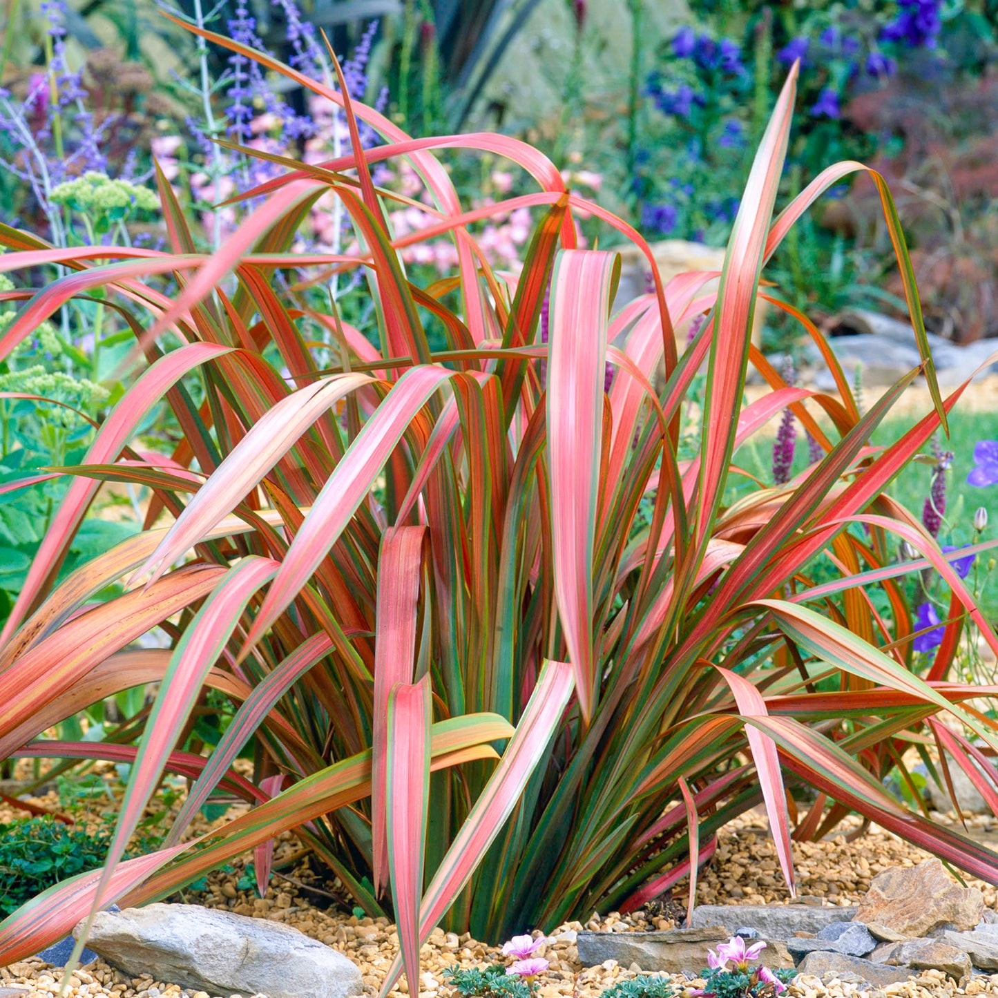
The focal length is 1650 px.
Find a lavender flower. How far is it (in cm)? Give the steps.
Pixel: (936, 492)
Endpoints: (931, 534), (938, 445)
Size in pixels = √((938 - 931)² + (534 - 445)²) = 89 px
Real size ≈ 11.7 cm
Depth = focal length × real size / size in pixels = 1650 × 11.7 / 89 = 216.9 cm
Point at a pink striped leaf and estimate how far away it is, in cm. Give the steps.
Pixel: (740, 309)
Endpoints: (681, 588), (793, 69)
Size in pixels = √((793 - 681)² + (588 - 69)²) = 531 px
Real size ≈ 48.2 cm
Depth = focal length × real size / size in pixels = 1650 × 48.2 / 531 = 149.8 cm
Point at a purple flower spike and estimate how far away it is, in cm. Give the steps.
Pixel: (784, 449)
Endpoints: (780, 484), (789, 409)
Size in pixels = √((789 - 780)² + (484 - 409)²) = 76 px
Real size ≈ 10.1 cm
Depth = focal length × real size / size in pixels = 1650 × 10.1 / 76 = 219.3 cm
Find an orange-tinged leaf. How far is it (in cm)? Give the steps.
Pixel: (576, 445)
Endpoints: (580, 249), (584, 717)
Size in pixels = √((584 - 580)² + (717 - 249)²) = 468 px
Real size ≈ 37.1 cm
Depth = focal length × real size / size in pixels = 1650 × 37.1 / 468 = 130.8 cm
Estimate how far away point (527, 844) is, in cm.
164.3
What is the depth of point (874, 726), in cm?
161.9
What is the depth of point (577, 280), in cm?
137.0
